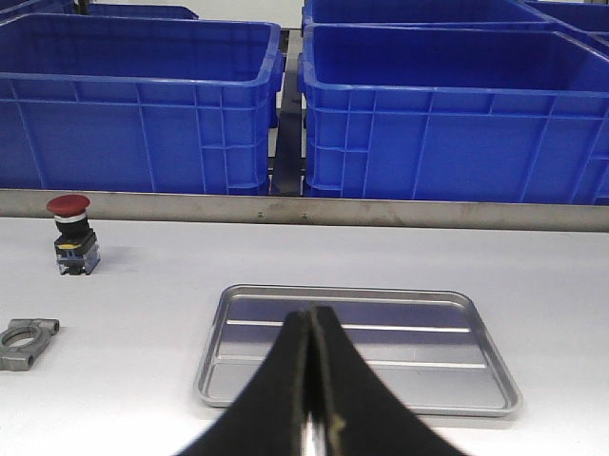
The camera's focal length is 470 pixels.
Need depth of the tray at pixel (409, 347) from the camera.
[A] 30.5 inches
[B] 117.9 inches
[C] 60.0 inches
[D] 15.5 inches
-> D
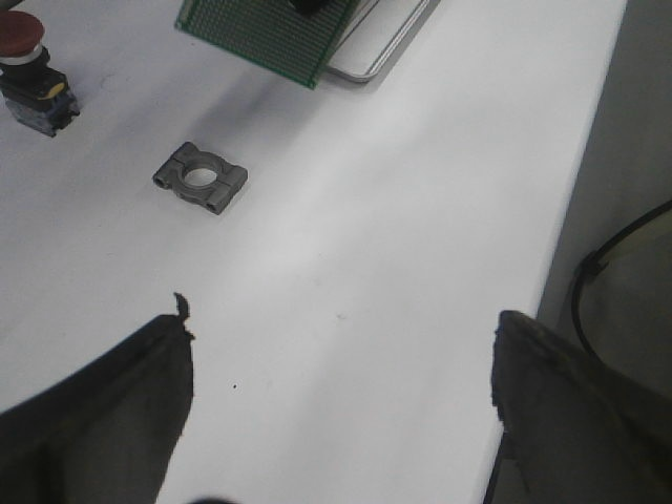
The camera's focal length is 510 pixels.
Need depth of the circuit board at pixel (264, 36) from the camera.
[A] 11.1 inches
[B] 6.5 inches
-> A
